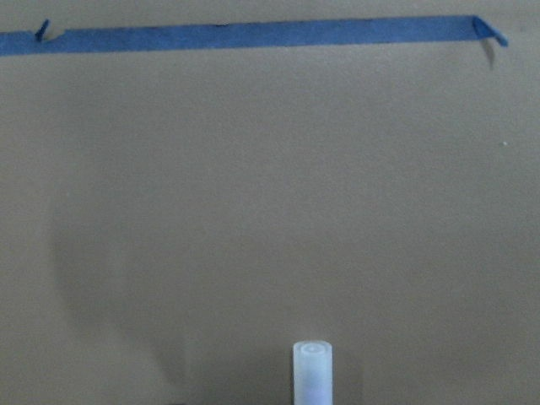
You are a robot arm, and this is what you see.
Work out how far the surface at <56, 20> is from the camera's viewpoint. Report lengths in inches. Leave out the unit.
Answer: 6.5
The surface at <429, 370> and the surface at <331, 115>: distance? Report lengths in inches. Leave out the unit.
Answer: 4.5
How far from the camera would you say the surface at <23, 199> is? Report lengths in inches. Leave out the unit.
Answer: 6.7
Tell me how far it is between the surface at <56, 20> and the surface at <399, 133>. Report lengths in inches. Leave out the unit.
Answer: 6.0
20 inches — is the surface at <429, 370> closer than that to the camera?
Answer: yes
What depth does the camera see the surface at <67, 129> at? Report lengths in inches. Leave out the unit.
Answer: 6.6
